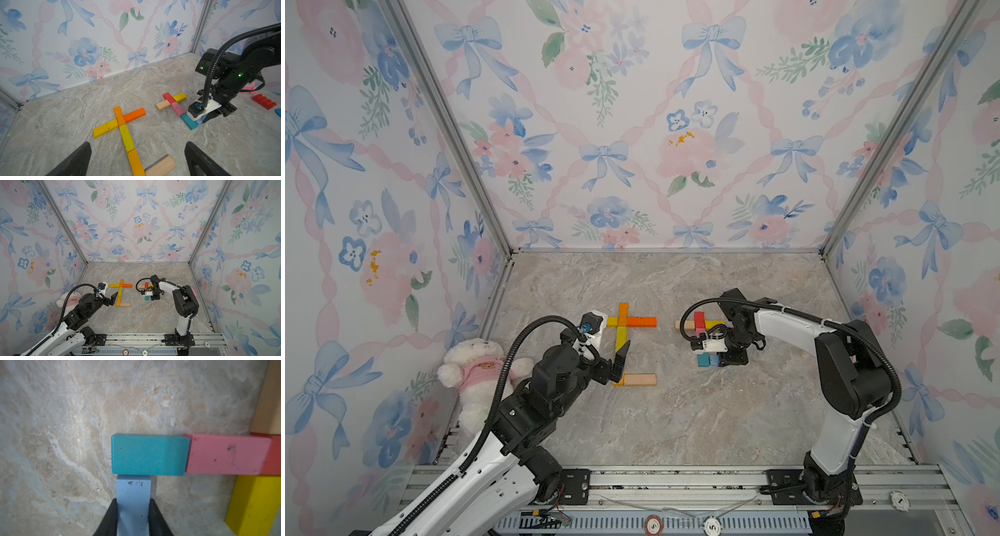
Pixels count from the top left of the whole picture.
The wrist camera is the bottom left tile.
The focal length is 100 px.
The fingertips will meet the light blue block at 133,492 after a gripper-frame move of 0.1 centimeters left, 2.1 centimeters up and 0.5 centimeters back.
